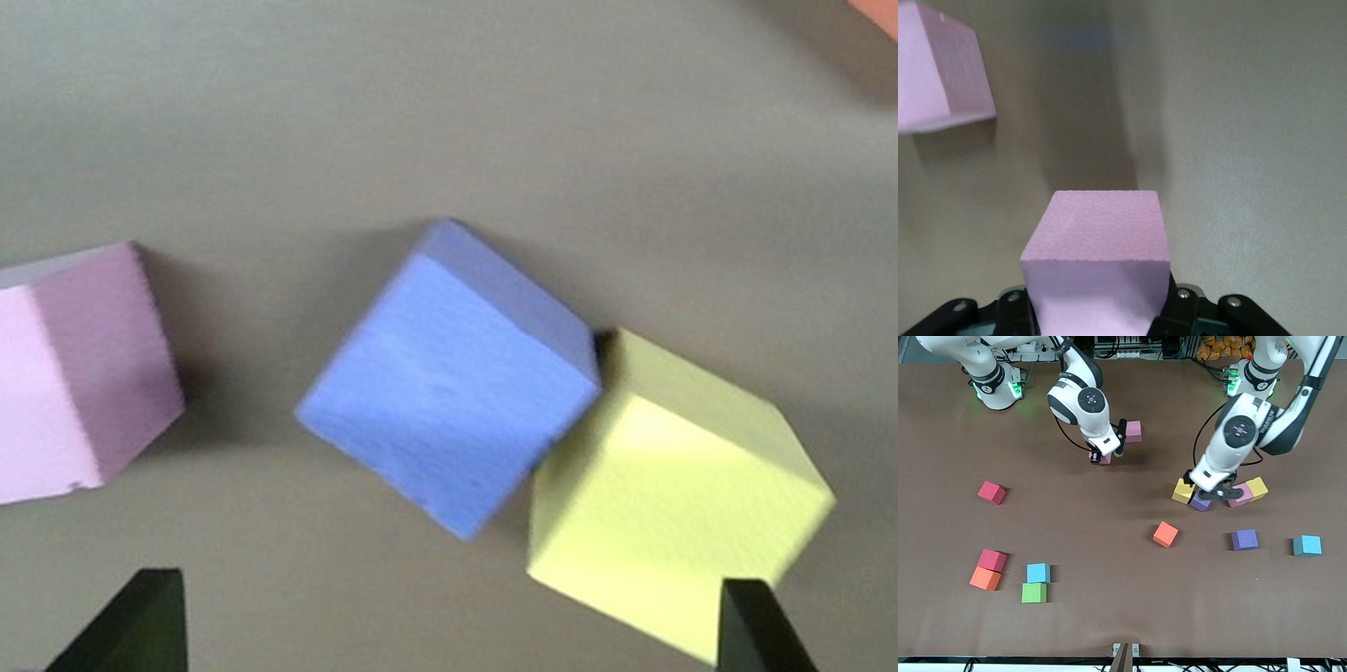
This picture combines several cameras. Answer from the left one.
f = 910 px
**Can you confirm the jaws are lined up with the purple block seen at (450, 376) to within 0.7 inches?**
no

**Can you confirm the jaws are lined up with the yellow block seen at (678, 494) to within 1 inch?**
no

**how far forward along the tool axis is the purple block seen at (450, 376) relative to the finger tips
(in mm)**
77 millimetres

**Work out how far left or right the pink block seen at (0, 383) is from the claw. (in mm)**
127 millimetres to the left

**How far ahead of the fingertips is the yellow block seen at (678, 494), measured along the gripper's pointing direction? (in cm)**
7.6 centimetres

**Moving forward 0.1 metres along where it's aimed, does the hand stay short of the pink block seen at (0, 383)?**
no

